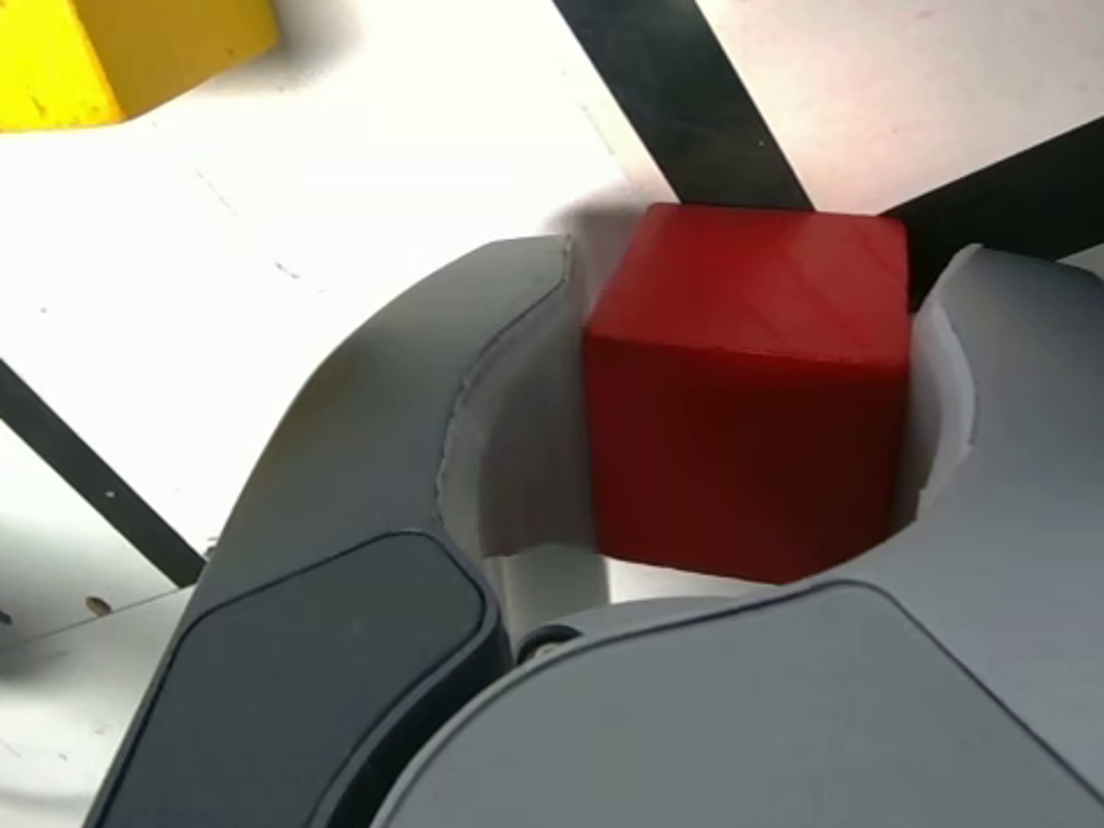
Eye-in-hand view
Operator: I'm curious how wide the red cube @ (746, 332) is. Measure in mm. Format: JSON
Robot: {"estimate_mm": 39}
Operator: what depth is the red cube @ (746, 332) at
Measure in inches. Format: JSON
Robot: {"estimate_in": 4}
